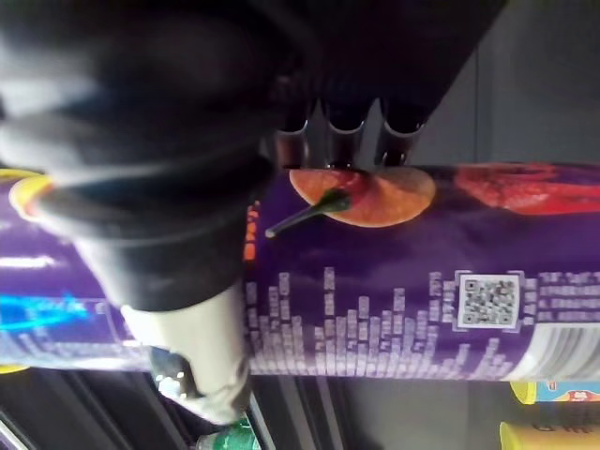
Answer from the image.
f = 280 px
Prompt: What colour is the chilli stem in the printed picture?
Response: Green.

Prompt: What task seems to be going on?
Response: A gripper seems to be picking up or placing a cylindrical can.

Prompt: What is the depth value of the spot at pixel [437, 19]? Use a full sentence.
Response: Measured from the camera, the spot at pixel [437, 19] is 0.050 m away.

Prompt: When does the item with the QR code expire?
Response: Can't tell from the photo.

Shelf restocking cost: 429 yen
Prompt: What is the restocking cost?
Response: The restocking cost is 429 yen.

